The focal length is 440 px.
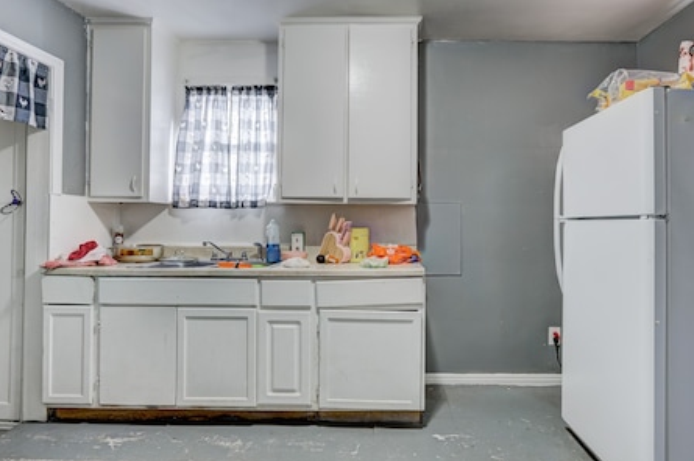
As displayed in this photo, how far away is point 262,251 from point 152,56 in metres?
1.40

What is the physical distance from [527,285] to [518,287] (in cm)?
7

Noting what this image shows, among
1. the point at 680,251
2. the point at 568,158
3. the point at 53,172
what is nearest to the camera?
the point at 680,251

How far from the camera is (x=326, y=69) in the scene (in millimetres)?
2685

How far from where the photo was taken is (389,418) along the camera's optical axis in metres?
2.42

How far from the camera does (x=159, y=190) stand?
2.99 metres

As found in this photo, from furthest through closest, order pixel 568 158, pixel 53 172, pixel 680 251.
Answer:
pixel 53 172 > pixel 568 158 > pixel 680 251

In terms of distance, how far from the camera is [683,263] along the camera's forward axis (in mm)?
1465

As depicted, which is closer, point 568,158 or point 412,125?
point 568,158

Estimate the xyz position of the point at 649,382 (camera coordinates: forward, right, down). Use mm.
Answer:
(1490, 1080, 540)

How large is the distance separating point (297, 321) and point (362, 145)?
1.11 metres

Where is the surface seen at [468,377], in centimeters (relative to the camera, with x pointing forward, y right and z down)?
(296, 84, 100)

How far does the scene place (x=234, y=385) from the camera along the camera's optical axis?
2468 millimetres

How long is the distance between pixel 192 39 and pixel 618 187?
9.33 ft

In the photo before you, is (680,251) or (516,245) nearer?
(680,251)

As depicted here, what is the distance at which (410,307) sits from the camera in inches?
92.7

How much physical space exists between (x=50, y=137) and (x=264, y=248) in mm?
1330

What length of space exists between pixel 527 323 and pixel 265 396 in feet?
5.78

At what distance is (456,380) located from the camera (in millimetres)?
2966

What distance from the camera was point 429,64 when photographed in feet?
9.78

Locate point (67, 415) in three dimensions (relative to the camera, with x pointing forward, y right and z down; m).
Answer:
(2.63, -1.53, 1.02)

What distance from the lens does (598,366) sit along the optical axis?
1820 millimetres

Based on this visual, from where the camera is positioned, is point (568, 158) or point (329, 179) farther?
point (329, 179)
